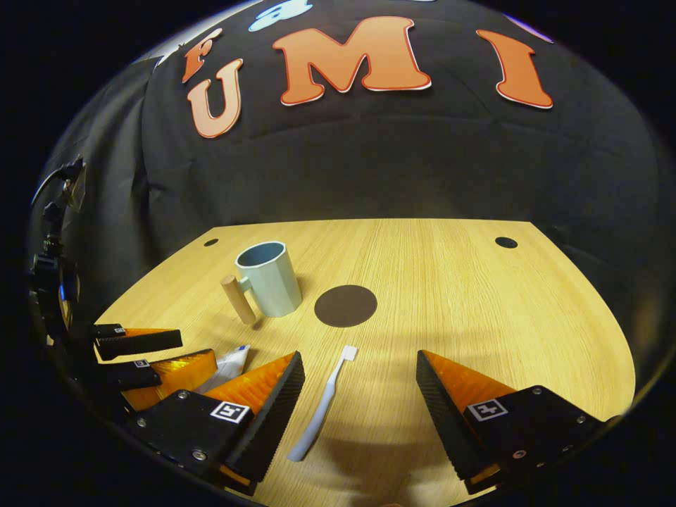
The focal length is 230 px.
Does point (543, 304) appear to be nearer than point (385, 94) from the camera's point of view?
Yes

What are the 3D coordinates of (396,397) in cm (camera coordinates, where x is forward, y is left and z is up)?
(16.2, -5.0, -14.8)

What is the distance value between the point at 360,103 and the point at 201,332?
22.69 inches

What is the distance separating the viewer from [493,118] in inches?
11.65

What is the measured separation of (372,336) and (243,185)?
621 mm

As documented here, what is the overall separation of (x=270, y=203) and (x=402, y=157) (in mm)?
402

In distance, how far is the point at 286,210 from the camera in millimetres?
641

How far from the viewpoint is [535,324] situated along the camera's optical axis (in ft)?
0.59

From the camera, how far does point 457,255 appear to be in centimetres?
34.8

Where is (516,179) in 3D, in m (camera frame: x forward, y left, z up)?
(0.359, -0.388, 0.192)

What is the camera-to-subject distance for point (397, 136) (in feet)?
1.36

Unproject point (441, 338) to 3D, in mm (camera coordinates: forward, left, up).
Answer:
(212, -112, -105)

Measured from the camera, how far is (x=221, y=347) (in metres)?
0.25

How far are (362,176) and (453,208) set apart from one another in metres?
0.23

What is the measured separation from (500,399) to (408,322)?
19.4 cm

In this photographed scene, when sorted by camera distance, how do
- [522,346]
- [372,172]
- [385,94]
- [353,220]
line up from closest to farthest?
1. [522,346]
2. [385,94]
3. [372,172]
4. [353,220]

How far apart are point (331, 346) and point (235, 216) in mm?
654

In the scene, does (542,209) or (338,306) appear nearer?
(338,306)

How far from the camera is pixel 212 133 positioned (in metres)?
0.55

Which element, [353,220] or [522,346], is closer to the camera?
[522,346]

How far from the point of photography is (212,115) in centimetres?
50.8

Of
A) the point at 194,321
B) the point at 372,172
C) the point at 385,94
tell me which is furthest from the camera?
the point at 372,172

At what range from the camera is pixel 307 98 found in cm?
41.0
